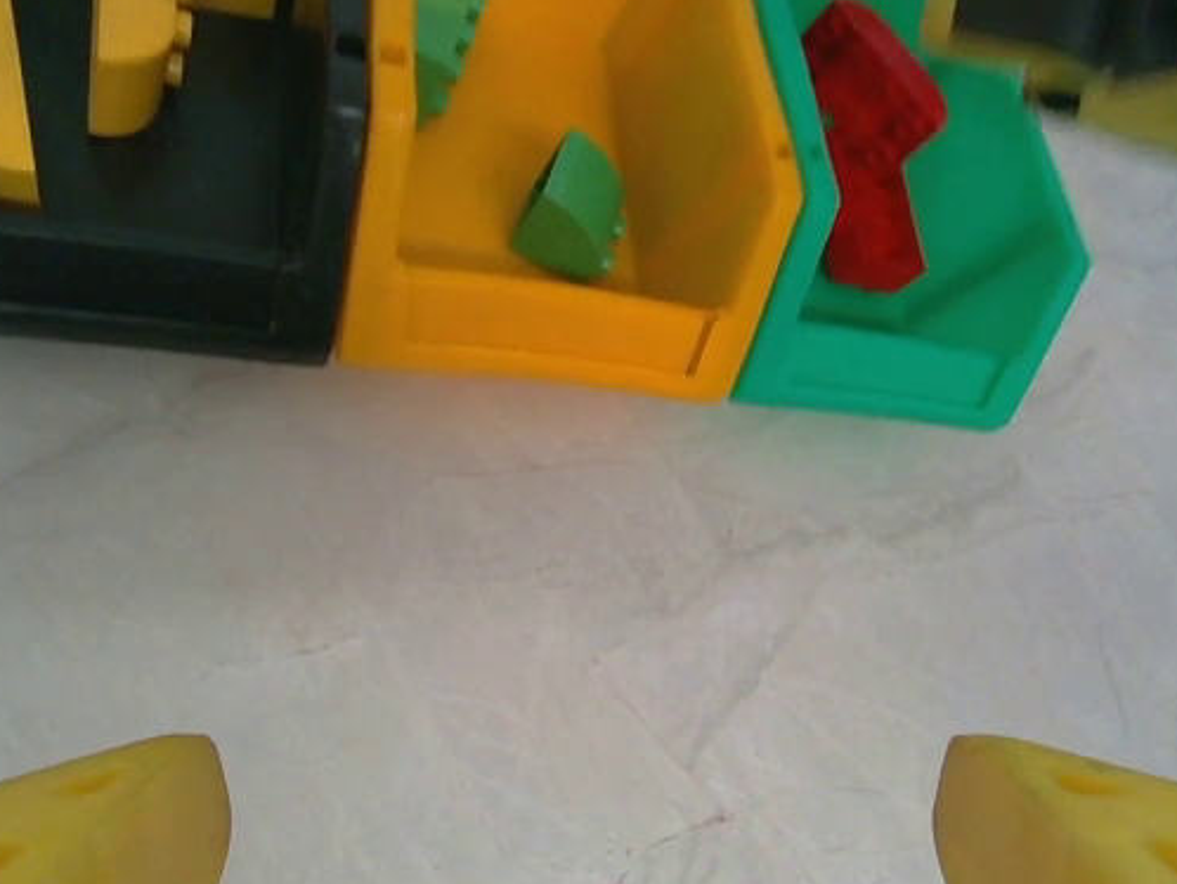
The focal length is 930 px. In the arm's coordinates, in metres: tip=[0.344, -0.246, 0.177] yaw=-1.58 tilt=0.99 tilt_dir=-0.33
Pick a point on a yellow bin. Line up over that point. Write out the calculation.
Yellow bin: pixel (618, 34)
Where the gripper would land: (293, 855)
Gap right in the image ≈ 0.079 m
Gap up in the image ≈ 0.285 m
Image right, in the arm's axes = (cos(yaw), sin(yaw)) = (cos(-1.58), sin(-1.58)) = (-0.009, -1.000)
Image up, in the arm's axes = (-sin(yaw), cos(yaw)) = (1.000, -0.009)
Move = gap right × image right + gap up × image up = 0.079 × (-0.009, -1.000) + 0.285 × (1.000, -0.009) = (0.284, -0.082) m
New position = tip + move = (0.344, -0.246) + (0.284, -0.082) = (0.628, -0.328) m
Distance to move = √(0.284² + (-0.082)²) = 0.296 m
Lined up before moving (within 0.02 m)? 0.296 ≥ 0.02, so no
